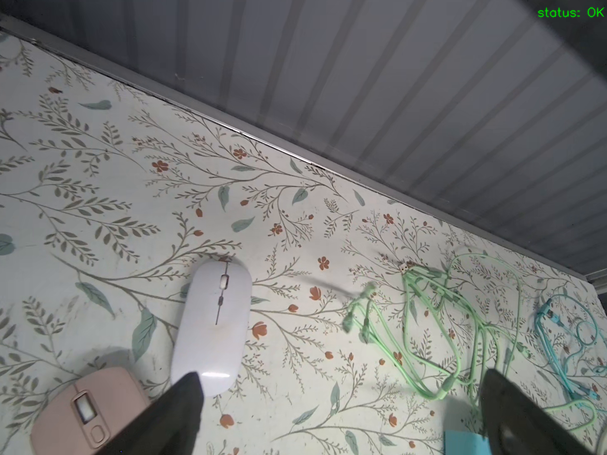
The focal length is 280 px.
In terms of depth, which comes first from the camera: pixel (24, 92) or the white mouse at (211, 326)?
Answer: The white mouse at (211, 326)
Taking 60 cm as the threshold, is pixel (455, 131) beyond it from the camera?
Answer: Nope
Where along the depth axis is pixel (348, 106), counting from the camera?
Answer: 39.0 cm
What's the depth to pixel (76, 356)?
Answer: 24.0 cm
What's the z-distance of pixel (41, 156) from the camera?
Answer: 29.8 cm
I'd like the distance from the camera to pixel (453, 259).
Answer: 45.0 cm
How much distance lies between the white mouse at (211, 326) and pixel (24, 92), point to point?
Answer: 29.3 cm
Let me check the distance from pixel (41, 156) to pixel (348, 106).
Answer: 33.7 cm
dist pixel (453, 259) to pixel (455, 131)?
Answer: 19.7 cm
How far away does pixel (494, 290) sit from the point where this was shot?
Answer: 45.5 cm
